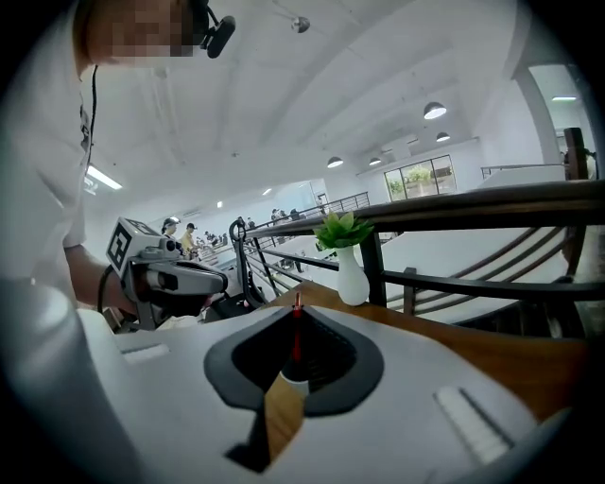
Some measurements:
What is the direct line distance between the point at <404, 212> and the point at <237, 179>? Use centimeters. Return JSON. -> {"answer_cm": 466.9}
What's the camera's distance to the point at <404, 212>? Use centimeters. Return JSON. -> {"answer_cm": 30.4}
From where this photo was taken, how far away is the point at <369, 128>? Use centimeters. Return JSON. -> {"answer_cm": 409.7}
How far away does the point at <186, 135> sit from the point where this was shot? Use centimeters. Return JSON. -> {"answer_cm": 231.9}
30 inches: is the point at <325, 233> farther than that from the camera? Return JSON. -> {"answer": false}
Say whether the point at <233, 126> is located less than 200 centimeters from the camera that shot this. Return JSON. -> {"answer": false}
